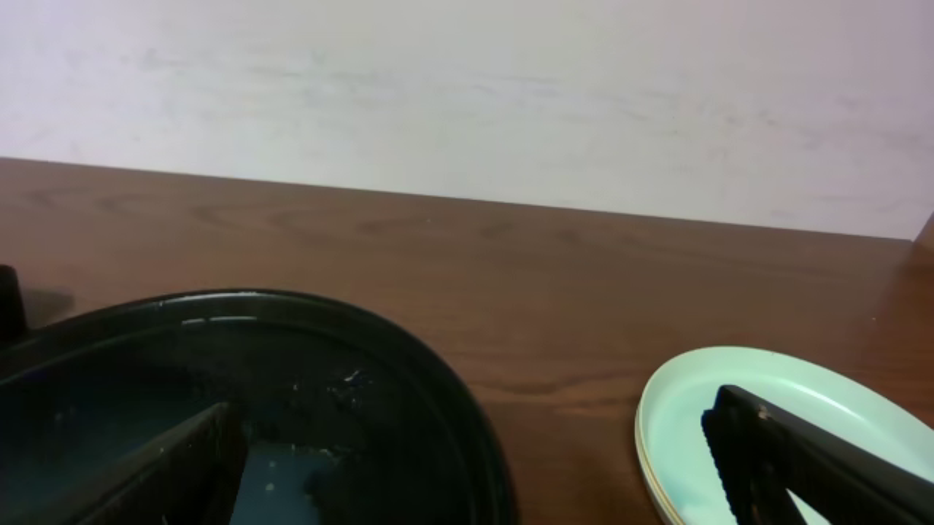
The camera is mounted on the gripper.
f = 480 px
The pale plate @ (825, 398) is how far from the camera in cm?
Answer: 31.4
Which way must you shift to be aligned with the pale plate: left or right?
Answer: right
